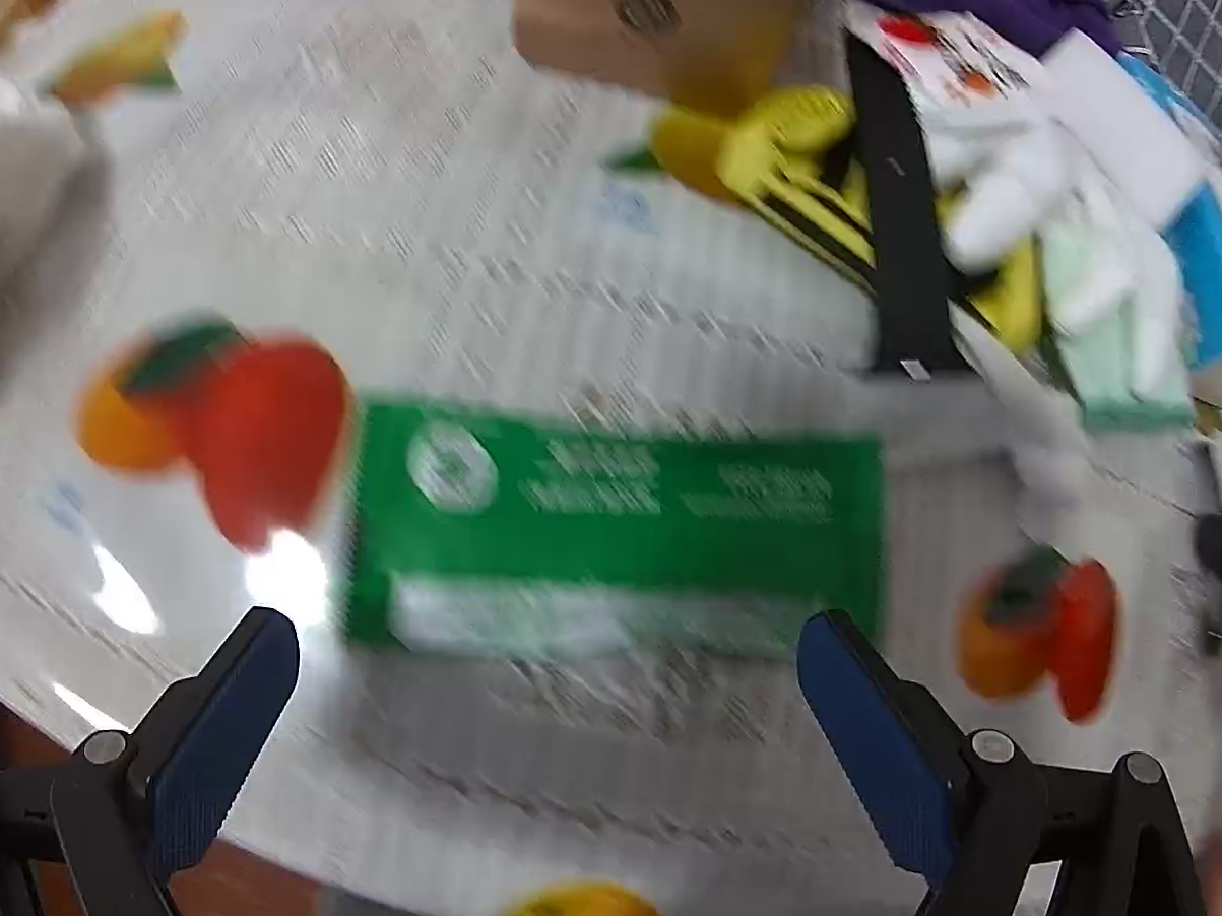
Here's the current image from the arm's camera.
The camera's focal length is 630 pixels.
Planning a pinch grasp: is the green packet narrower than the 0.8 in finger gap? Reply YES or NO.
NO.

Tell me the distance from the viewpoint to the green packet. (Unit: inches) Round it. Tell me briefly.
I'd say 5 in.

